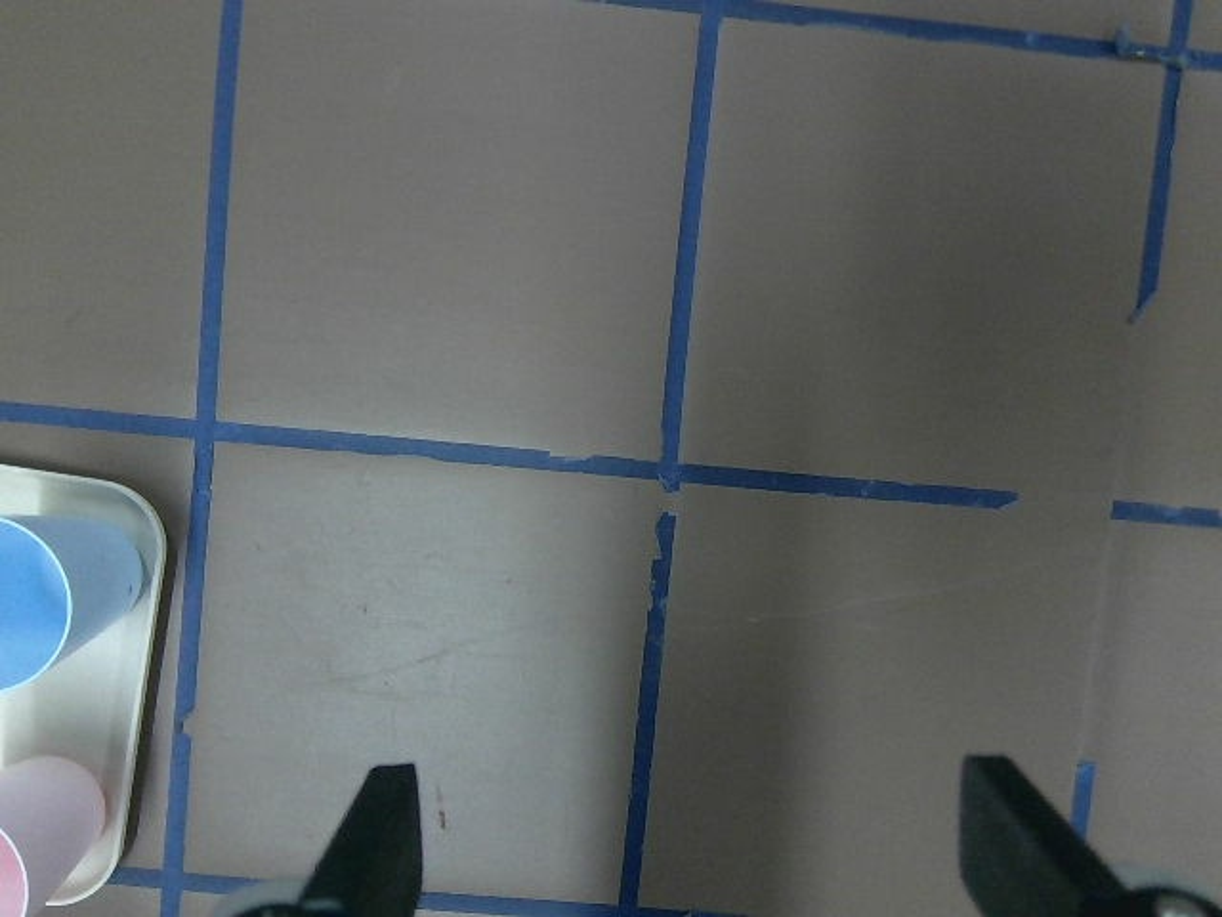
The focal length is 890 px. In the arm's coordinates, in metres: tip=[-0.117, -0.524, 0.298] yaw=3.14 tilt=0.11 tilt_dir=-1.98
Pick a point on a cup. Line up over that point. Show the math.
Cup: at (69, 572)
Where the gripper would land: (619, 565)
Gap right in the image ≈ -0.237 m
Gap up in the image ≈ 0.014 m
Image right, in the arm's axes = (cos(yaw), sin(yaw)) = (cos(3.14), sin(3.14)) = (-1.000, 0.002)
Image up, in the arm's axes = (-sin(yaw), cos(yaw)) = (-0.002, -1.000)
Move = gap right * image right + gap up * image up = -0.237 * (-1.000, 0.002) + 0.014 * (-0.002, -1.000) = (0.237, -0.014) m
New position = tip + move = (-0.117, -0.524) + (0.237, -0.014) = (0.120, -0.538) m
Length of the move = sqrt(0.237^2 + (-0.014)^2) = 0.237 m
Lined up before moving (within 0.02 m)? 0.237 >= 0.02, so no
